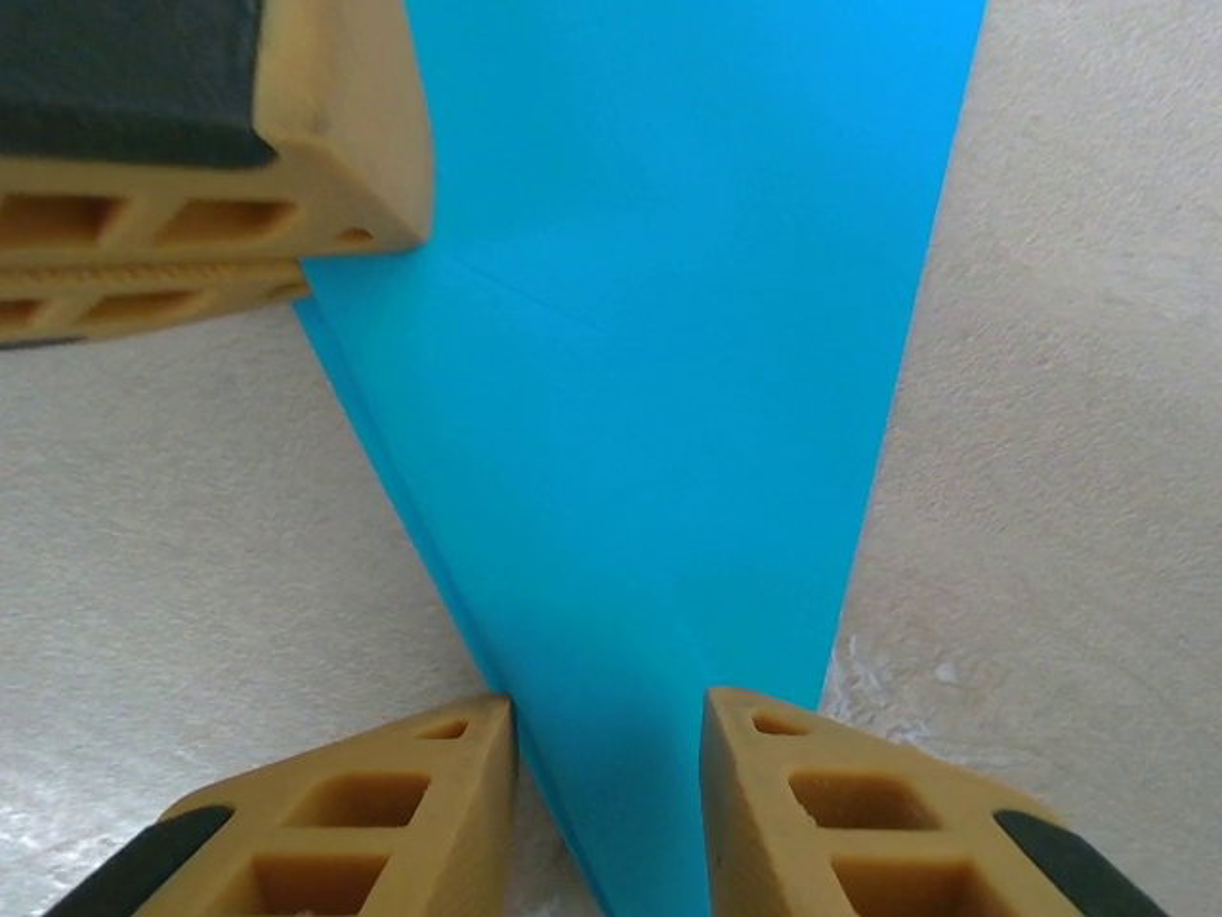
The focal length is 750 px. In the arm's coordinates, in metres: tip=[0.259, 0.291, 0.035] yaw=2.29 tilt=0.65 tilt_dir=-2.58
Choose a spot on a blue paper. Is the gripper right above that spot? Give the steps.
Blue paper: pixel (617, 392)
Spot straight below the gripper: (596, 701)
Error right in the picture ≈ 0.003 m
Error up in the picture ≈ 0.047 m
Picture right, in the arm's axes = (cos(yaw), sin(yaw)) = (cos(2.29), sin(2.29)) = (-0.659, 0.752)
Picture up, in the arm's axes = (-sin(yaw), cos(yaw)) = (-0.752, -0.659)
Move = error right · picture right + error up · picture up = 0.003 · (-0.659, 0.752) + 0.047 · (-0.752, -0.659) = (-0.037, -0.029) m
Goal = tip + move = (0.259, 0.291) + (-0.037, -0.029) = (0.222, 0.262) m
Distance to move = √((-0.037)² + (-0.029)²) = 0.047 m
Lined up (within 0.02 m)? 0.047 ≥ 0.02, so no
